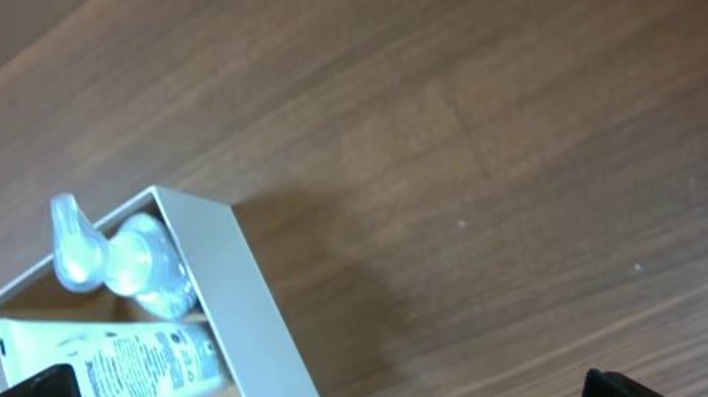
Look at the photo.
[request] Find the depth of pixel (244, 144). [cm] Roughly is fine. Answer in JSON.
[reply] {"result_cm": 46}
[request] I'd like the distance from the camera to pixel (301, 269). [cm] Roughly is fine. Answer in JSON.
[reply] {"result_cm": 42}
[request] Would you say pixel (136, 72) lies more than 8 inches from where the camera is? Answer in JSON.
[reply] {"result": true}
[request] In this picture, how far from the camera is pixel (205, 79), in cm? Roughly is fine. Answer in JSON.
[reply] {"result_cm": 49}
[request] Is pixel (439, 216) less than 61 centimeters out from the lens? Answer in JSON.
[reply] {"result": true}
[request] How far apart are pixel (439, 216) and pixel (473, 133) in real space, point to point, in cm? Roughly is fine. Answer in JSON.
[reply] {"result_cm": 7}
